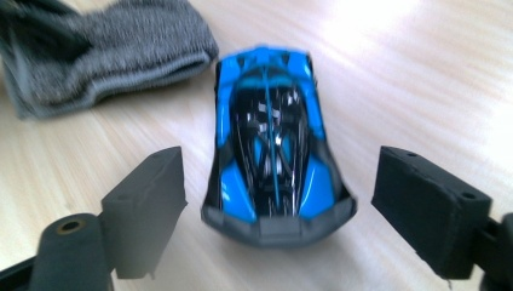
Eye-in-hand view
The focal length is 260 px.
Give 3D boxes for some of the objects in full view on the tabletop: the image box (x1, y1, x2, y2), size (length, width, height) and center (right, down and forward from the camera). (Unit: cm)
blue toy car: [202, 46, 357, 247], [13.9, 6.4, 3.4], [0.8, -0.9, 15.8] cm

